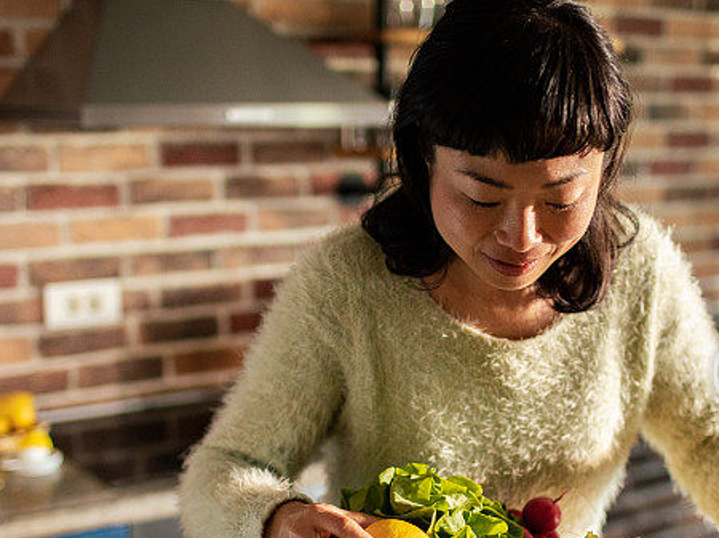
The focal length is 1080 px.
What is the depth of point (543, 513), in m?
1.096
